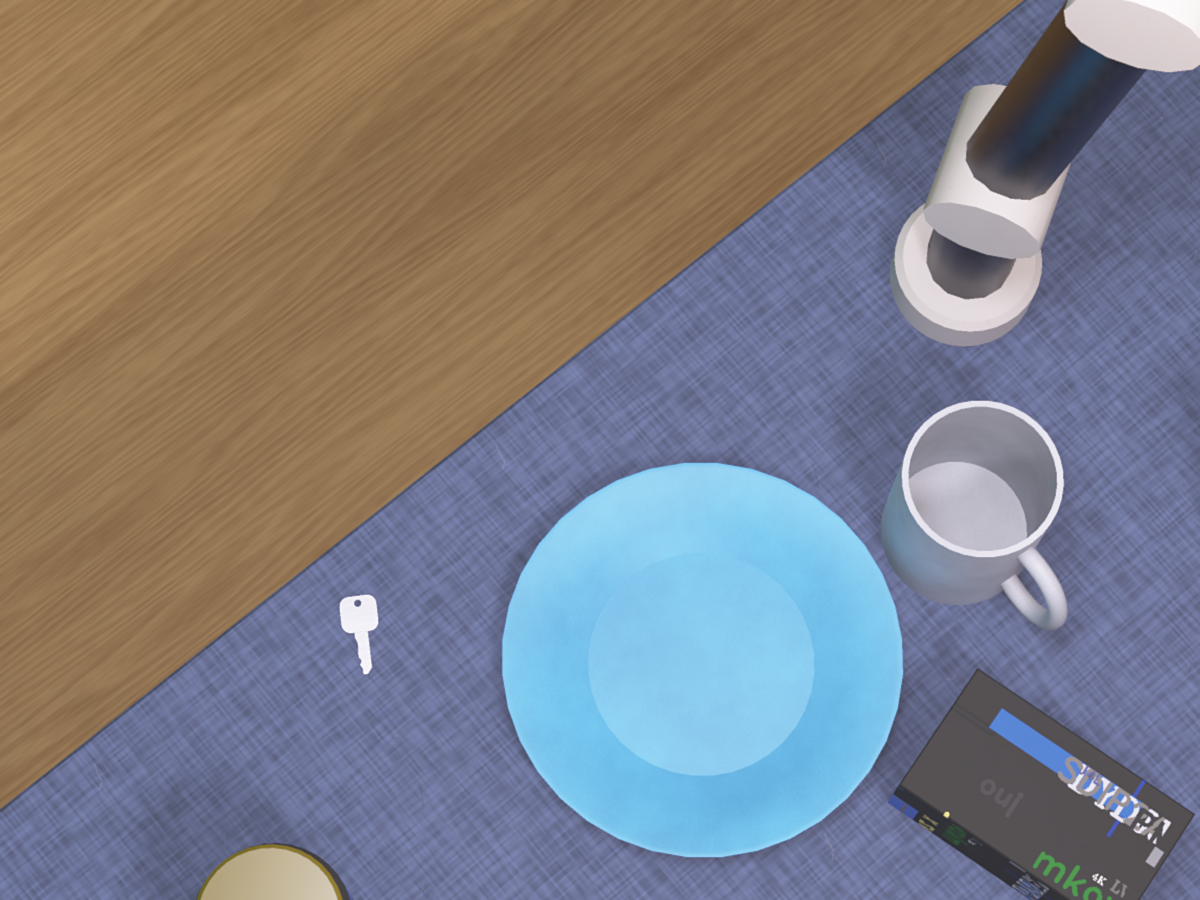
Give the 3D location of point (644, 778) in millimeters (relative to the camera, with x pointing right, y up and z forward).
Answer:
(23, -166, 1594)

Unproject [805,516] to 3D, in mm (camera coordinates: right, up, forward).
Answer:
(106, -34, 1618)

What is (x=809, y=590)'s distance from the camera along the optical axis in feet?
5.312

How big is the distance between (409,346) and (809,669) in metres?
0.844

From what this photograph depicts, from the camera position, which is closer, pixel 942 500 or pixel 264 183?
pixel 942 500

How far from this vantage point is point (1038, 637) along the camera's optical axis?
1.621m

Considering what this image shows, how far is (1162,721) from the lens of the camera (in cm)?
161.1

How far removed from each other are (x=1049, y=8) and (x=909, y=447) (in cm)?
31.3

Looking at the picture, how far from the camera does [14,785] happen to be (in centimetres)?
230.7

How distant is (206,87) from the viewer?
2.447 m

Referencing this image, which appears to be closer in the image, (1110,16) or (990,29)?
(1110,16)

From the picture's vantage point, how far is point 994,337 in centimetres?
165.3

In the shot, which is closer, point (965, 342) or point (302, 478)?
point (965, 342)

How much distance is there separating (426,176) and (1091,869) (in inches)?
41.68

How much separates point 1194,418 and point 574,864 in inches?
15.78

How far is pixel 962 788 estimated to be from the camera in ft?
5.051

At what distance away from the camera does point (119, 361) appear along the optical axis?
7.842ft
